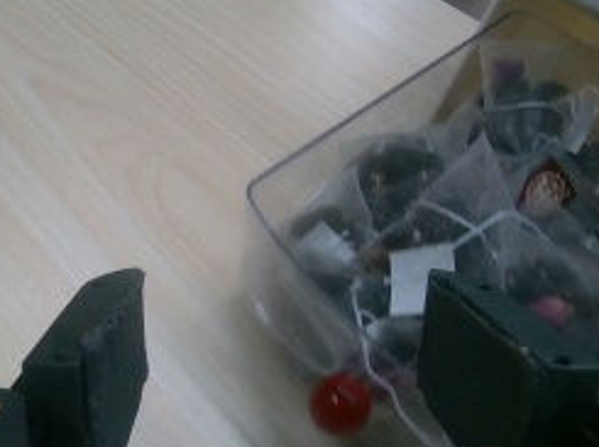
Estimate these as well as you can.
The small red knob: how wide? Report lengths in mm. 17mm
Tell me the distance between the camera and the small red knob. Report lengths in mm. 143mm
